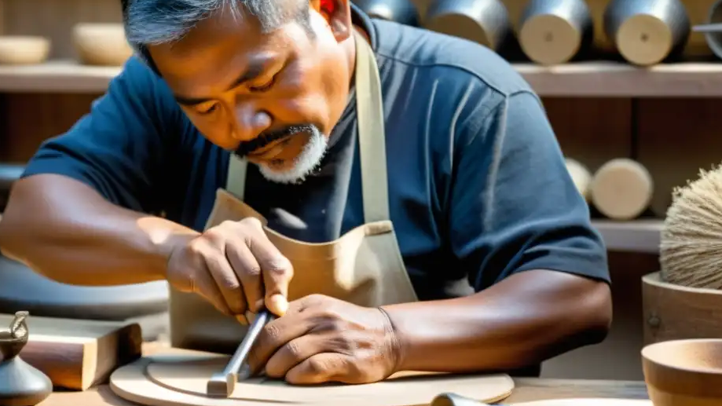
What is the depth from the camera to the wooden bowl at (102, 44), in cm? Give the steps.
Edges: (73, 44), (128, 44)
True span across the view ≈ 17.8 cm
Span in the image = 128 - 73 = 55 px
Focal length ≈ 1120 px
Depth = focal length × true span / span in the image = 1120 × 17.8 / 55 = 362.5 cm
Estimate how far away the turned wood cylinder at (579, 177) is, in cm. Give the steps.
Edges: (566, 158), (587, 200)
True span across the view ≈ 13.8 cm
Span in the image = √((587 - 566)² + (200 - 158)²) = 47 px
Depth = focal length × true span / span in the image = 1120 × 13.8 / 47 = 328.9 cm
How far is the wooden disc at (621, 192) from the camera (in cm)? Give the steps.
Edges: (589, 189), (653, 188)
True span across the view ≈ 18.6 cm
Span in the image = √((653 - 589)² + (189 - 188)²) = 64 px
Depth = focal length × true span / span in the image = 1120 × 18.6 / 64 = 325.5 cm
